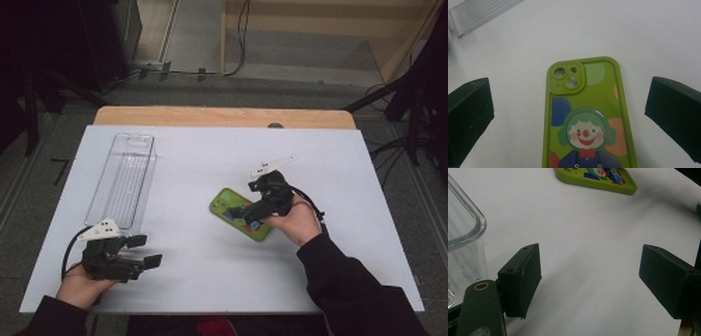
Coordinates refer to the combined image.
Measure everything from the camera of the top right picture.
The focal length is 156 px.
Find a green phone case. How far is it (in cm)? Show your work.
Position in the image: (589, 118)
Endpoints: (545, 113), (627, 113)
Size in pixels = 627 - 545 = 82 px
Actual size ≈ 7.4 cm
Depth = focal length · actual size / size in pixels = 156 · 7.4 / 82 = 14.1 cm
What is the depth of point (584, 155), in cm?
12.8
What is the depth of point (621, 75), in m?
0.151
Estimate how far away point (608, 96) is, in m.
0.145
